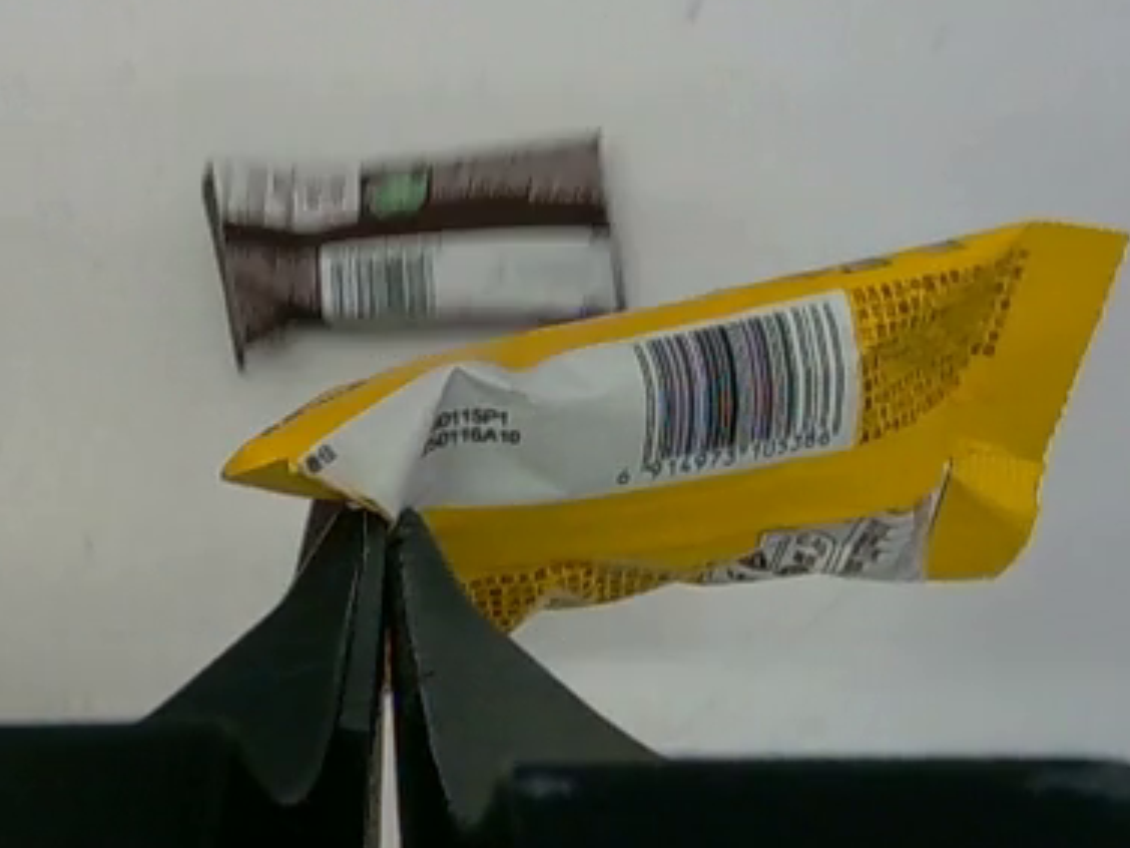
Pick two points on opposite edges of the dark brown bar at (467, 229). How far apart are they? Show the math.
True size ≈ 11.2 cm
Edge pixels: (218, 267), (608, 208)
Size in the image = sqrt((608 - 218)^2 + (267 - 208)^2) = 394 px
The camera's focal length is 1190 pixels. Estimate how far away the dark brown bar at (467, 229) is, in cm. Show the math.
Depth = focal length * true size / size in the image = 1190 * 11.2 / 394 = 33.8 cm
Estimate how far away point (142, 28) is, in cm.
37.4
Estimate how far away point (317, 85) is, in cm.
36.7
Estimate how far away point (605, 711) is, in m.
0.324
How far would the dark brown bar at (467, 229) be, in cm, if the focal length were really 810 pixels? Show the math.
Depth = focal length * true size / size in the image = 810 * 11.2 / 394 = 23.0 cm
